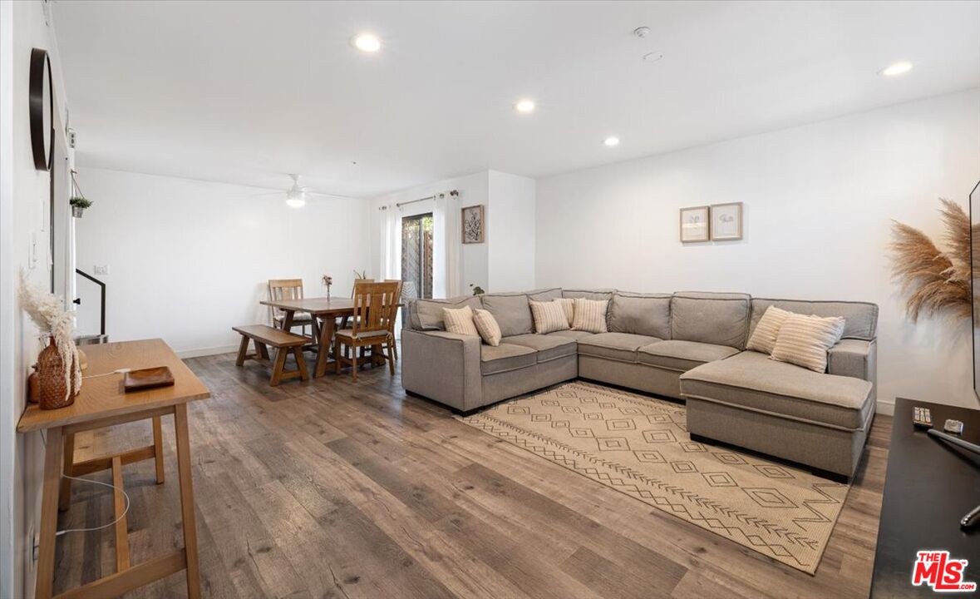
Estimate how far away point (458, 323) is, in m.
3.758
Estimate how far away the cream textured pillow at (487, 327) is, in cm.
383.9
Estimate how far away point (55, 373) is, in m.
1.284
